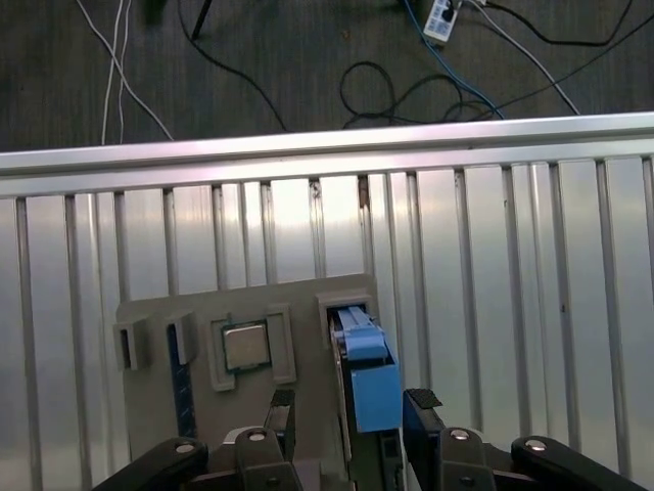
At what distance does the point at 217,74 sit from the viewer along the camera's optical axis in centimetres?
117.9

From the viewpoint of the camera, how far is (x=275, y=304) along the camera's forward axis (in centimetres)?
32.1

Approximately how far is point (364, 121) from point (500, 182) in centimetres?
90.5

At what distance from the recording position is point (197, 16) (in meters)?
1.178

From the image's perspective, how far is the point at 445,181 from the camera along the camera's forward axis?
33.6 cm

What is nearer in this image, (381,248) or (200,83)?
(381,248)

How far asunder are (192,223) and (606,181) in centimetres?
34.8

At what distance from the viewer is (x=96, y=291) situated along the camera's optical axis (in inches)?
12.95

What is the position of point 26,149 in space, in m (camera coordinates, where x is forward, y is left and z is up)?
(1.173, 0.873, 0.293)

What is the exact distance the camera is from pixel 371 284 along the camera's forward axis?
32.7 centimetres

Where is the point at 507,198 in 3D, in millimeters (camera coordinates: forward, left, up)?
(341, -154, 43)

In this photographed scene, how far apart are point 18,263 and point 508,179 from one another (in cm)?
41.2

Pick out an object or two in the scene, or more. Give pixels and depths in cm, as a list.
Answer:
- grey chip (246, 345): 31.1 cm
- disk (367, 360): 17.3 cm

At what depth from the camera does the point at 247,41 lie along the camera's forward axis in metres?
1.182

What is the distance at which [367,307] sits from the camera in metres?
0.305

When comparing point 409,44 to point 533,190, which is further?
point 409,44

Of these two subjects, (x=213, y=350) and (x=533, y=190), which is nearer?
(x=213, y=350)

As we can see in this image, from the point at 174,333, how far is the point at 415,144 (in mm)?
242
